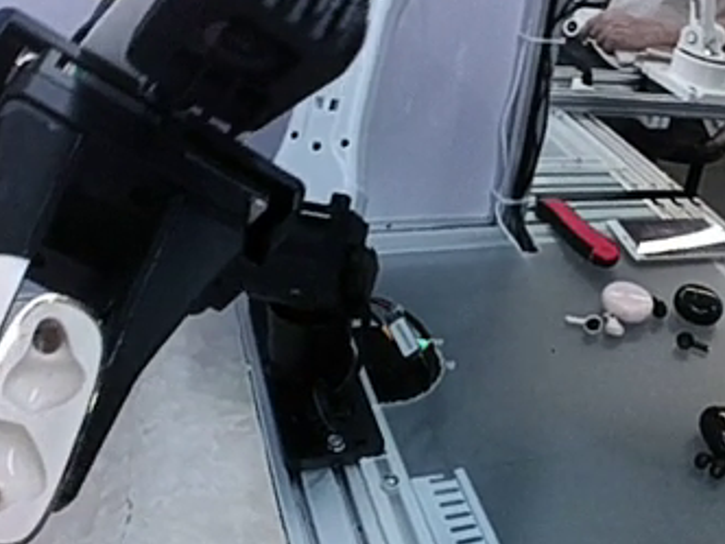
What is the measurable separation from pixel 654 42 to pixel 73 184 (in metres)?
1.327

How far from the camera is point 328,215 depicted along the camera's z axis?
48.4 cm

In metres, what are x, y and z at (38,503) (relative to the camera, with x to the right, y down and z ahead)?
(-0.064, 0.044, 0.138)

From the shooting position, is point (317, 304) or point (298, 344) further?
point (298, 344)

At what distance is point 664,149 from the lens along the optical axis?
52.71 inches

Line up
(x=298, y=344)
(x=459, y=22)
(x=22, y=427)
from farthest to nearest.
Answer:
(x=459, y=22) → (x=298, y=344) → (x=22, y=427)

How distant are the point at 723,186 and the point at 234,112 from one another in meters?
3.159

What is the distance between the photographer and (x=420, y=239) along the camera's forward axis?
77.1 centimetres

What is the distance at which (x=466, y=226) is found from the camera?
80.0 cm

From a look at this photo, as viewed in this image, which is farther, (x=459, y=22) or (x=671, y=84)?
(x=671, y=84)

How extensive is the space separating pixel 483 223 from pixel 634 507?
1.275 ft

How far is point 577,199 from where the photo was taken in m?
0.886

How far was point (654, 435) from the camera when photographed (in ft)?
1.812

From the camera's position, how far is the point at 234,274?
22.3cm

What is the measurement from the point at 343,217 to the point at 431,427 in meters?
0.171

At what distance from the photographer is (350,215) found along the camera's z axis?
48.8cm

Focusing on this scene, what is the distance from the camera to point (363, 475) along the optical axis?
1.648 ft

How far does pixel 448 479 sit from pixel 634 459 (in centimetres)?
14.2

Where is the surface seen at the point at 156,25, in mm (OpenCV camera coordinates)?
(-40, -48, 141)

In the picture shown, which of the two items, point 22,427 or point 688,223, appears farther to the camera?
point 688,223

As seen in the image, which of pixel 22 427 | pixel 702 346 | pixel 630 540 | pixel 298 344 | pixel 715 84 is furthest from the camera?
pixel 715 84

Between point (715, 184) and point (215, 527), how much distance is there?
2.965m

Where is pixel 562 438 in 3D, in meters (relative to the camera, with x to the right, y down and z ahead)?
(0.147, 0.122, 0.546)
